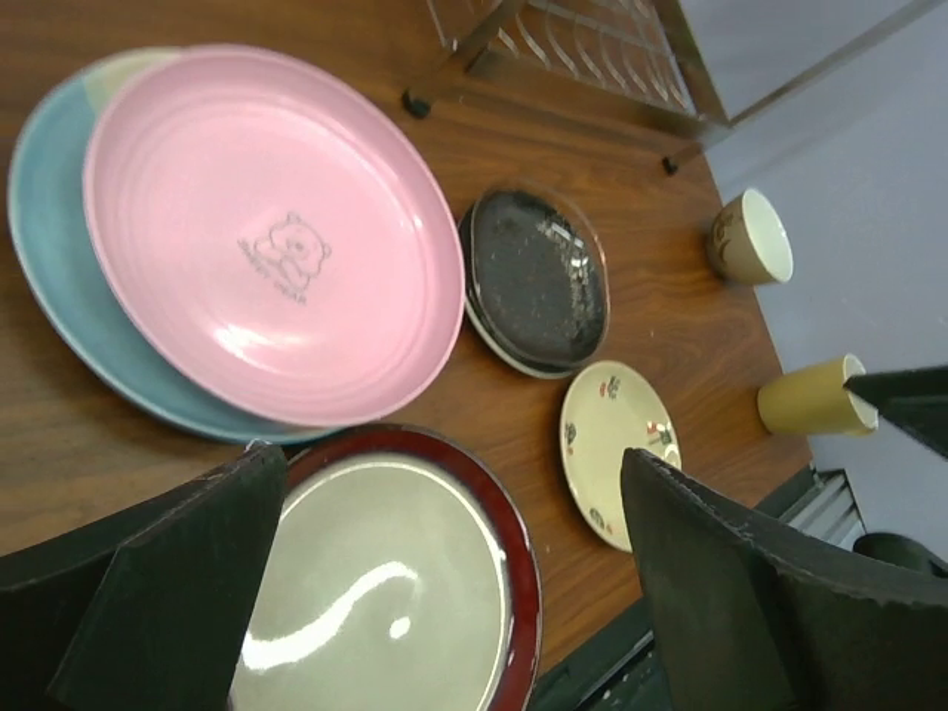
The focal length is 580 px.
Operator: Want to know: the pink plate at 271,228 or the small yellowish plate at 613,414, nearer the gripper tips?
Robot: the pink plate
Operator: Quick one: depth of the blue-rimmed plate at 45,196? A rough figure will do.
Robot: 23 cm
Operator: Report the depth value at the maroon-rimmed plate at 400,596. A rough figure will do.
Robot: 33 cm
Operator: Where does the blue-rimmed plate at 45,196 sit laterally compared with the fingertips? A rough figure will do.
Robot: left: 17 cm
Operator: Say whether the maroon-rimmed plate at 400,596 is left of the gripper.
Robot: yes
